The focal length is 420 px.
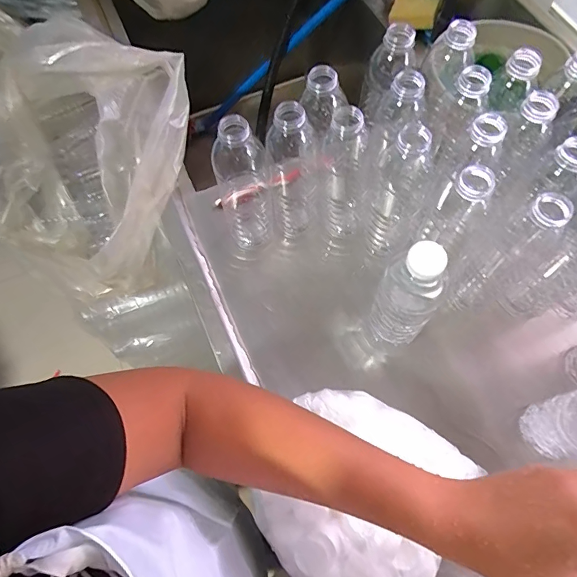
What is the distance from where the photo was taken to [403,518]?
284mm

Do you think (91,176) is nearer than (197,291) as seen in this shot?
No

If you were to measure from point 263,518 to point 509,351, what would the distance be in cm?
40.7

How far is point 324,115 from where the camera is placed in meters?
0.465

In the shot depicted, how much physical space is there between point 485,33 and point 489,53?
2.8 centimetres

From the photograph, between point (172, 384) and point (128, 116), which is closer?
point (172, 384)

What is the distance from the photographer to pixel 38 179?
90.3cm

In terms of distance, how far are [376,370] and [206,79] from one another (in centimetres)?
80.5

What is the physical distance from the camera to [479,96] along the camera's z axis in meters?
0.439

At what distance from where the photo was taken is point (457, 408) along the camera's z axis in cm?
51.2

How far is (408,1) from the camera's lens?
2.456ft

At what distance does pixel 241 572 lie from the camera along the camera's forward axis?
1.212 ft

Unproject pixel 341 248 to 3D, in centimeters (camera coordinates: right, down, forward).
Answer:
(7.5, -5.7, 59.7)

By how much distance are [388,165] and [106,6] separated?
0.650m

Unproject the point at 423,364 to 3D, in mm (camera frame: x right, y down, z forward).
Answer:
(166, 94, 520)

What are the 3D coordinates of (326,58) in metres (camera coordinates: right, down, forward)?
(0.092, -0.564, 1.038)

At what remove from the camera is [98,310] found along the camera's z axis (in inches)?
27.30

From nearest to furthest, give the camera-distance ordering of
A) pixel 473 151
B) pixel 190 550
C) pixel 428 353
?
pixel 190 550 → pixel 473 151 → pixel 428 353

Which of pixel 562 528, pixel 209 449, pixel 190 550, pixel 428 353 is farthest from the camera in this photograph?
pixel 428 353

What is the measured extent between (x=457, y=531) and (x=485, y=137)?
33.8 centimetres

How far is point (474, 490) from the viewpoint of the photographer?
293 mm

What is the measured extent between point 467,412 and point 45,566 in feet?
1.500

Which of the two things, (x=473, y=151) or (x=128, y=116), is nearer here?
(x=473, y=151)
